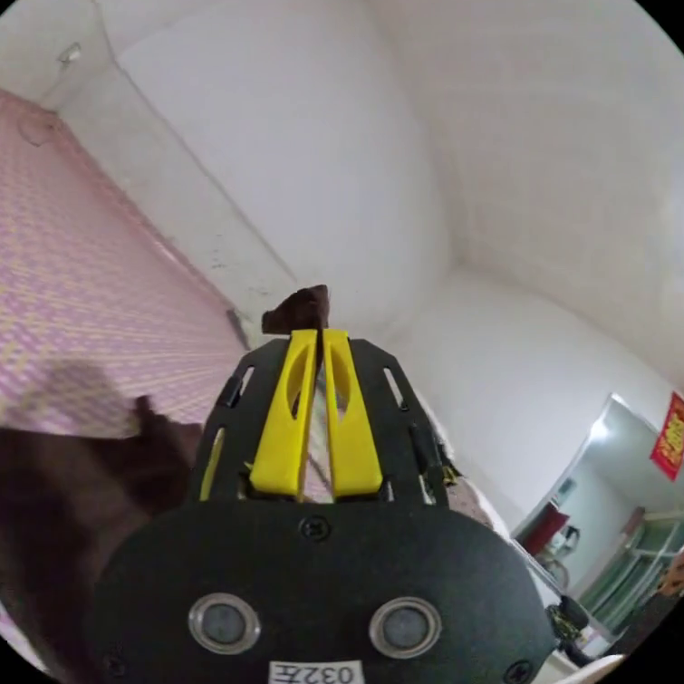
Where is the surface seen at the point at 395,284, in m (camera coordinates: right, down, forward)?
(0.481, -0.518, 2.224)

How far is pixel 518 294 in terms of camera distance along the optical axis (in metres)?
2.106

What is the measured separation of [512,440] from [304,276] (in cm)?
197.4

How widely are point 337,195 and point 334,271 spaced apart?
558mm

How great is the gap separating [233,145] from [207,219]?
17.75 inches

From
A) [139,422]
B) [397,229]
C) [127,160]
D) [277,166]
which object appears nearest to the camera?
[139,422]

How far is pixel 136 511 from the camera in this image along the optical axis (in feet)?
0.697

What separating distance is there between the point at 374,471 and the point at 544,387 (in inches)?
89.51

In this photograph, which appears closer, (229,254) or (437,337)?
(229,254)

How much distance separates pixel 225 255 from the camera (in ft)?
4.620

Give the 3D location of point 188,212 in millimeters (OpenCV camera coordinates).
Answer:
(-854, -720, 1154)

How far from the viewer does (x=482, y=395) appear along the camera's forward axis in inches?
73.96

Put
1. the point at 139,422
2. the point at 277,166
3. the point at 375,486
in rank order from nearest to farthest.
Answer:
the point at 375,486 < the point at 139,422 < the point at 277,166

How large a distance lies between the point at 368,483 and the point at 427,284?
2.611m

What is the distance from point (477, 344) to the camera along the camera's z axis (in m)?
2.102

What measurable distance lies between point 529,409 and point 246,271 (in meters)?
2.295

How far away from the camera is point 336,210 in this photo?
1.602 m

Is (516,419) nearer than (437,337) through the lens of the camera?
Yes

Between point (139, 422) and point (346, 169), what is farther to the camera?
point (346, 169)

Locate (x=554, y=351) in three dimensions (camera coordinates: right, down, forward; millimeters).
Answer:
(1798, 95, 1715)

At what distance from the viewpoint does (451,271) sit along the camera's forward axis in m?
2.599

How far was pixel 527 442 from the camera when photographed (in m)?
1.526

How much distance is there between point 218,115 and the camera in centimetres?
92.6
